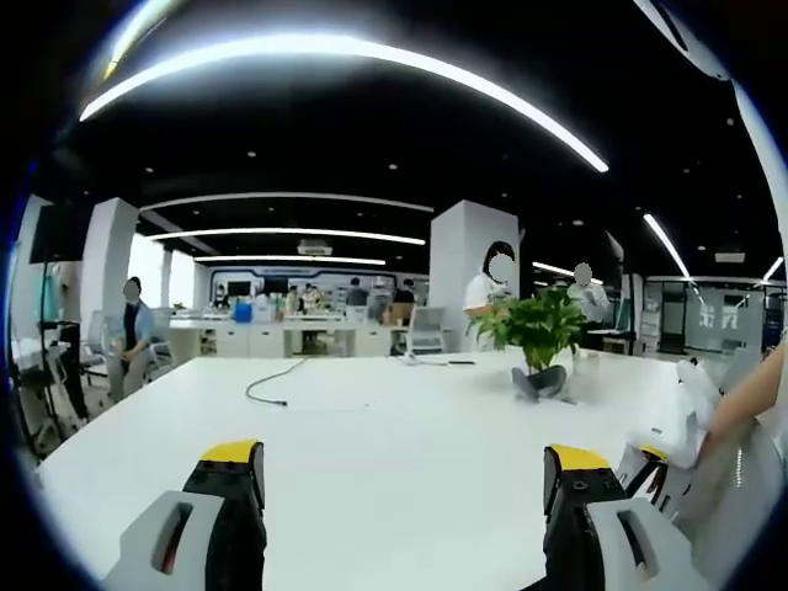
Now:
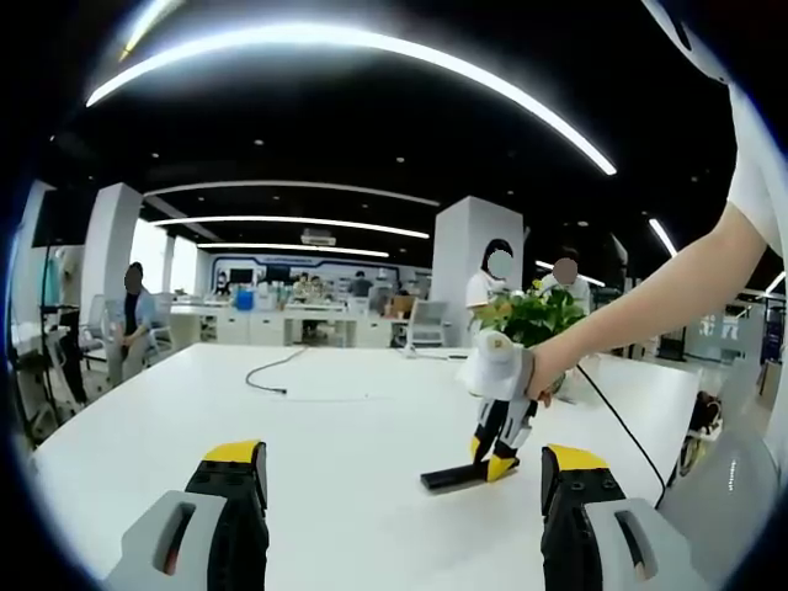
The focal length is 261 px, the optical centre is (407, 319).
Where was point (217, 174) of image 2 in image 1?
[211, 187]
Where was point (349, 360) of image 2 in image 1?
[348, 369]
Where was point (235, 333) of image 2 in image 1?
[235, 345]
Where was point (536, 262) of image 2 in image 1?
[533, 264]
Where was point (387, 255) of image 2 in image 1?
[383, 263]
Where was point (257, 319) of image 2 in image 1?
[257, 331]
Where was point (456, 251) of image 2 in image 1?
[452, 256]
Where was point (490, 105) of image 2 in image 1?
[480, 108]
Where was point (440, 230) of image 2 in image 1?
[435, 236]
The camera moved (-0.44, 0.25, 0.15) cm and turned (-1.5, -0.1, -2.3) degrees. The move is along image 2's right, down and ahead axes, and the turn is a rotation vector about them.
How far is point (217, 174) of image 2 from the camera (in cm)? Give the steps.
Match in image 1: (211, 187)
Lens distortion: too large to triangulate
Depth by eye ≈ 233.7 cm
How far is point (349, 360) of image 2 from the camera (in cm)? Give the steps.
Match in image 1: (348, 369)
Lens distortion: small
Corrected for the turn = (348, 369) rotated by (1.5, 0.1, 2.3) degrees = (347, 360)
Parallax in x = 347 - 349 = -2 px, too small to triangulate
Depth by eye ≈ 95.9 cm
